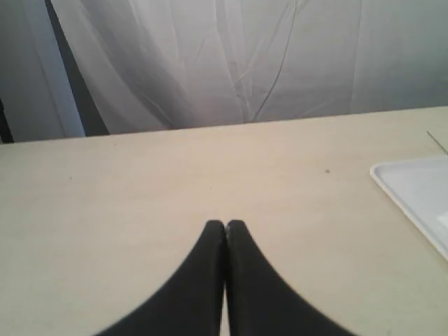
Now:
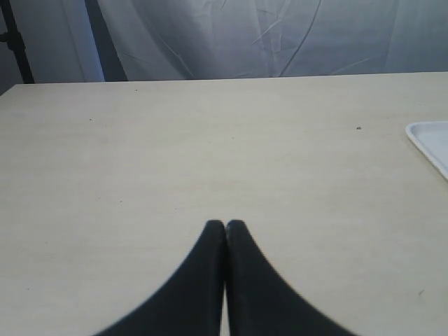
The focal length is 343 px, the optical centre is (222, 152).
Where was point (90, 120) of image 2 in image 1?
[70, 178]
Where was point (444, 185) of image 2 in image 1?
[408, 225]
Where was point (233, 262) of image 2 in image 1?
on the gripper
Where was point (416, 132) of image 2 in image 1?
[380, 173]
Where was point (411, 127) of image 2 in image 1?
[375, 169]
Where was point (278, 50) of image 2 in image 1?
[251, 96]
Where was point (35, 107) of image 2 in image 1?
[15, 168]
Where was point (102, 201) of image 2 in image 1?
[84, 265]
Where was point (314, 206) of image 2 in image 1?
[290, 254]
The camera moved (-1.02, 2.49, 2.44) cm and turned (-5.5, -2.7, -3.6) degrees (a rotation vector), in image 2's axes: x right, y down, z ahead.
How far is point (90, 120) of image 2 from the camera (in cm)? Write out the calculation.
Match in image 1: (70, 178)
Lens distortion: small
With the camera's turn undone = (70, 178) rotated by (5.5, 2.7, 3.6) degrees = (89, 136)
Disparity in y = 136 - 120 = 16 px
Pixels from centre = 136 - 152 = -16 px
Depth = (focal length · move down - pixels from centre · move ahead) / disparity = (343 · 2.49 - (-16) · 2.44) / 16 = (854.07 - (-39.04)) / 16 = 893.11 / 16 = 55.8 cm
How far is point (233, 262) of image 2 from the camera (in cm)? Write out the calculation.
Match in image 1: it moves with the camera, so can't triangulate
Estimated depth ≈ 8.9 cm
